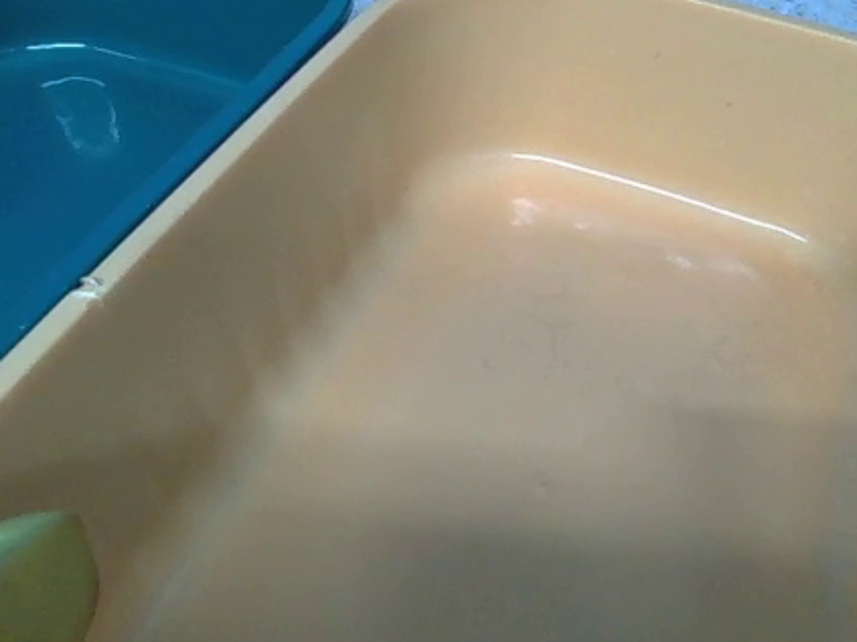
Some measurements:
Aligning the claw with the small teal tray at (x=49, y=37) in the gripper's own frame takes 15.4 centimeters to the left and 1.9 centimeters up.
In the gripper's forward direction, the gap from the tips to the small teal tray at (x=49, y=37) measures 21.9 centimeters.
